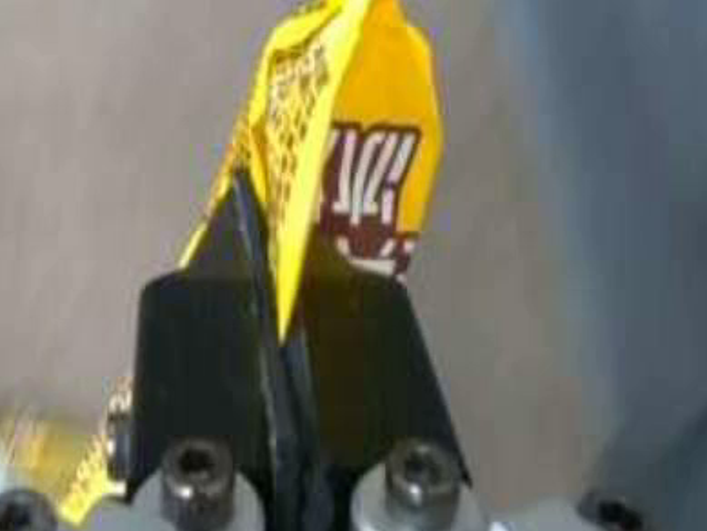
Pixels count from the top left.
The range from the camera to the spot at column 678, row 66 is 0.26 metres.
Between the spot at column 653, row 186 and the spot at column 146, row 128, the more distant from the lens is the spot at column 146, row 128.
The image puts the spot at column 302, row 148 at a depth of 0.12 metres.
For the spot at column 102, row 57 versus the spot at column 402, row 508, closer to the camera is the spot at column 402, row 508.
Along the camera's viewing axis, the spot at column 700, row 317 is 0.25 metres out.
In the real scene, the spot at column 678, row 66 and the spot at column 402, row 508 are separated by 0.20 metres, point to point.
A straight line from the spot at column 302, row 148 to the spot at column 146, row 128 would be 0.48 metres long.
